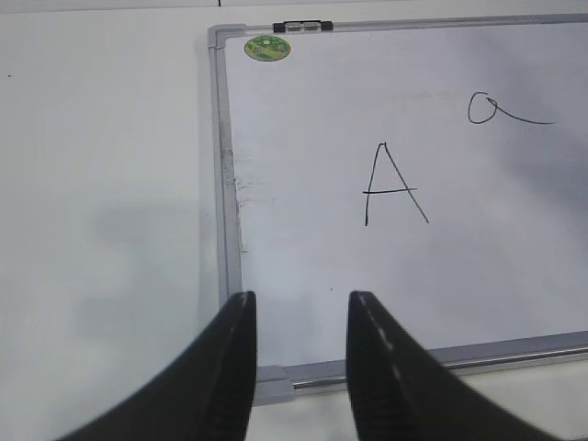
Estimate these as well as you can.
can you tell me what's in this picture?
two dark gripper fingers reach over a grey-framed whiteboard lying on a white surface, with a few black marker lines drawn on it and a green oval sticker near its top edge.
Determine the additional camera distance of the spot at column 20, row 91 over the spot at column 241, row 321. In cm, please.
about 39.2cm
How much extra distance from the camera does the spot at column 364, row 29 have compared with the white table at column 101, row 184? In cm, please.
about 17.0cm
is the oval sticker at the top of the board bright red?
no, it's green
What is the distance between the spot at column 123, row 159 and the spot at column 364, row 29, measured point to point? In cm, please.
about 34.6cm
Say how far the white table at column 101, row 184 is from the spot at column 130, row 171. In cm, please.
about 2.8cm
